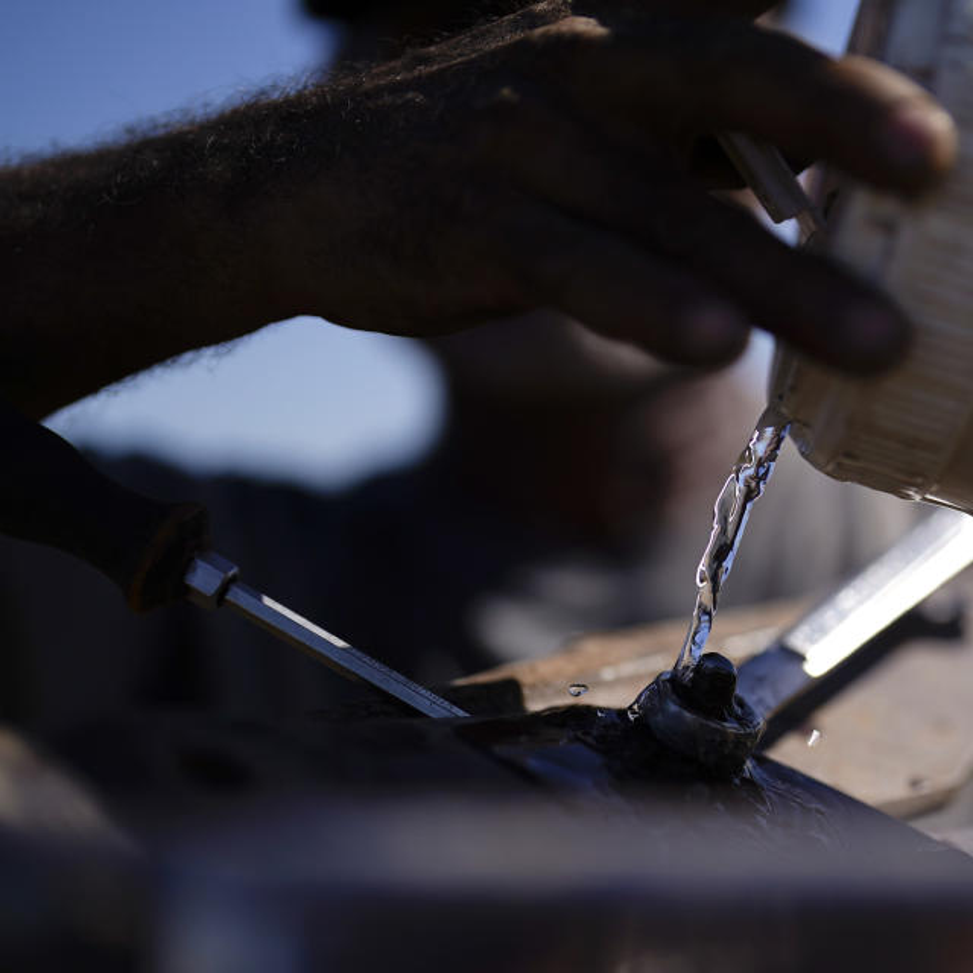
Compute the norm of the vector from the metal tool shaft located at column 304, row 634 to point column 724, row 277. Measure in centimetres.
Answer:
Around 13.8 centimeters, point to point.
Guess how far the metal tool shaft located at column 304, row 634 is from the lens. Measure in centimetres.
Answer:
Somewhere near 44.4 centimeters.
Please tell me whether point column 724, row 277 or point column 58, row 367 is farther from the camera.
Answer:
I'd go with point column 58, row 367.
